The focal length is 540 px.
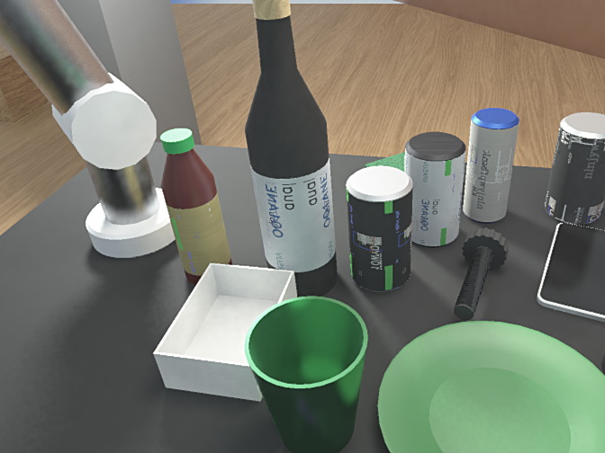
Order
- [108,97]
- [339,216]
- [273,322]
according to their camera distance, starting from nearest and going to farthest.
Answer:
[273,322], [108,97], [339,216]

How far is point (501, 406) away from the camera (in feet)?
1.458

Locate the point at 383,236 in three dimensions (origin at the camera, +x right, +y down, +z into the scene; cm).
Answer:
(8.0, 1.0, 53.3)

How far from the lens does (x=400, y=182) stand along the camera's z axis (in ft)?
1.732

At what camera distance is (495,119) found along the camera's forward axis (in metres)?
0.599

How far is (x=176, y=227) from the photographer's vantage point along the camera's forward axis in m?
0.579

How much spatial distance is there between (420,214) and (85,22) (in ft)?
3.994

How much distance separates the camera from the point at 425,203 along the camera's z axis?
59.9cm

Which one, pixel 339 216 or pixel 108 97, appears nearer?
pixel 108 97

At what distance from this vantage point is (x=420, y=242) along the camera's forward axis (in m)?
0.631

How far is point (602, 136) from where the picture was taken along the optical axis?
1.882 feet

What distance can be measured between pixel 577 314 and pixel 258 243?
0.365m

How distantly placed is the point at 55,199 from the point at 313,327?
533 mm

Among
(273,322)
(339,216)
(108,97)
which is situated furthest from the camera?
(339,216)

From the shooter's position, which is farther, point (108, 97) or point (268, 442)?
point (108, 97)

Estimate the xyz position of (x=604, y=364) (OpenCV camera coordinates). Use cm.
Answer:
(26.6, 12.2, 46.3)

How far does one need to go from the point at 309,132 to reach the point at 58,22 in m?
0.272

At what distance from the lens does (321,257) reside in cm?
55.7

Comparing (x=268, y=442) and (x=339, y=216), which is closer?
(x=268, y=442)

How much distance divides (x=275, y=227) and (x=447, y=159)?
196mm

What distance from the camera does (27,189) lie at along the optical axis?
2491 millimetres

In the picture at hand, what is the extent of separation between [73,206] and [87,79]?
0.270m

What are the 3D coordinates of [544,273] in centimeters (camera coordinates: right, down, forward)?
(25.9, 5.1, 56.8)
